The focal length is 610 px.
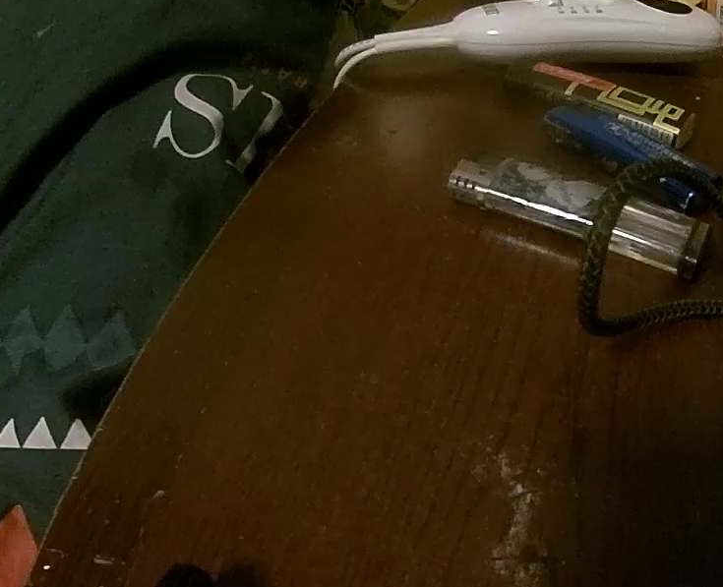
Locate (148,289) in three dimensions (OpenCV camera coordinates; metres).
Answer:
(-0.078, -0.004, 0.212)

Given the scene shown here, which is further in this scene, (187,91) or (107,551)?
(187,91)

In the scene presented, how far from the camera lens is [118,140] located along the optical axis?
23.2 cm

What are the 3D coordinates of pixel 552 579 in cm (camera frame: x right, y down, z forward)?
(3.6, 5.5, 10.3)

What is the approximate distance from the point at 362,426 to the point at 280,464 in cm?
2.1

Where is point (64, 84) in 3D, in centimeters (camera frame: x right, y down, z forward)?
(-13.5, -9.9, 23.9)

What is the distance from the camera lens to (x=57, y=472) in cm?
17.6

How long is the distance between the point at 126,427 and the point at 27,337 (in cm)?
9.1

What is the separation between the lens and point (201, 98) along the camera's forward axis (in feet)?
0.788

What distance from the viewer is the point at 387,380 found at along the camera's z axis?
5.74 inches

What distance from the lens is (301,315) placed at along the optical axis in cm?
16.7

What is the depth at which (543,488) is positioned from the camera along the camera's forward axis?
0.117 metres

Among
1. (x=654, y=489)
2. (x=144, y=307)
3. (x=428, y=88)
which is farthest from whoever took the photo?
(x=428, y=88)

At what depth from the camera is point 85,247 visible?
22.0 cm

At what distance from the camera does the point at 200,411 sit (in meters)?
0.148

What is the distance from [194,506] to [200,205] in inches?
5.14

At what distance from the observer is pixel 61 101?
23.5 cm

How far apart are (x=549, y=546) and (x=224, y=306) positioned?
11.2 cm

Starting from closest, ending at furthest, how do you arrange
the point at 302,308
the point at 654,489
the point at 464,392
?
the point at 654,489, the point at 464,392, the point at 302,308

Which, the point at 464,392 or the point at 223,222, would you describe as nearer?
the point at 464,392

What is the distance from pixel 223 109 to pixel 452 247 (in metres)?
0.124

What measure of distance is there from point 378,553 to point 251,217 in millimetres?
127
